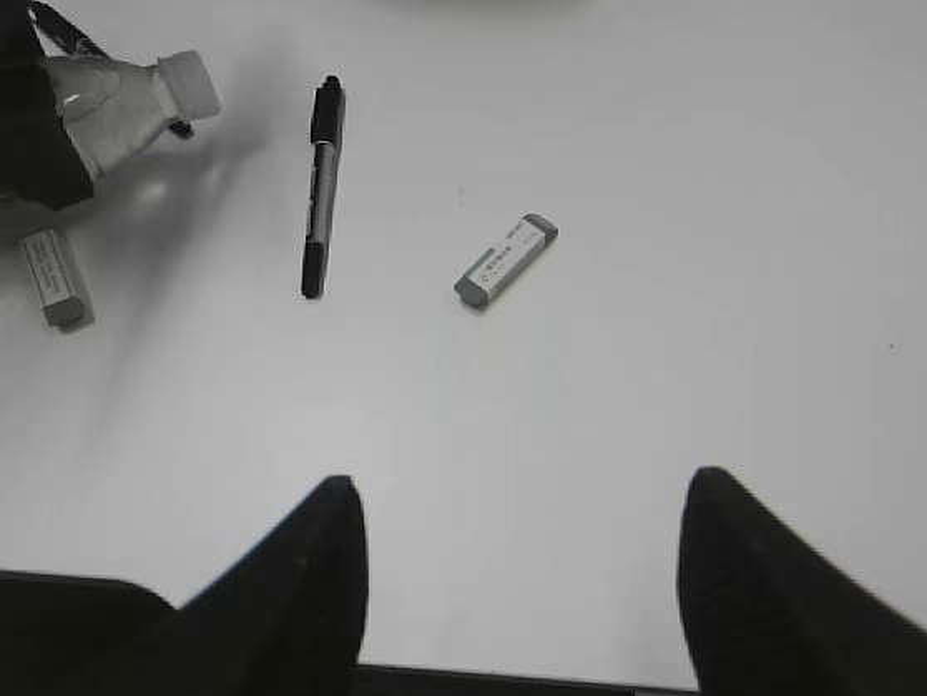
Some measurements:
Q1. how far in front of the tool tip is the pen seen at (326, 123), along the approach
[meters] Digits only.
A1. 0.346

Q2. Based on this wrist cam shot, is the pen seen at (326, 123) left of where the TCP is now? Yes or no?
A2. yes

